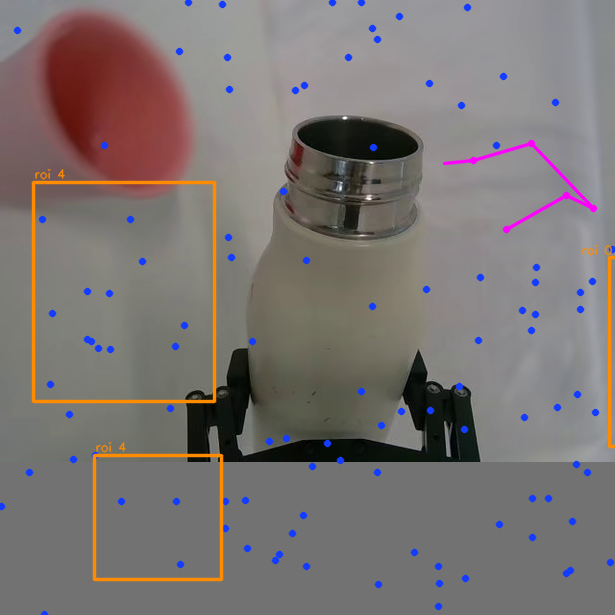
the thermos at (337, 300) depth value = 117 mm
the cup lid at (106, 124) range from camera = 179 mm
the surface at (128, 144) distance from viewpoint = 176 mm
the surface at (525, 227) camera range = 348 mm
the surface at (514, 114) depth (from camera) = 339 mm
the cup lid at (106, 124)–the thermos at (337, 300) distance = 143 mm
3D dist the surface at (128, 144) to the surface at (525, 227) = 335 mm
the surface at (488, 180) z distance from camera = 356 mm
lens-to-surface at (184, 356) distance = 266 mm
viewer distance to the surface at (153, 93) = 166 mm
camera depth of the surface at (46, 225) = 189 mm
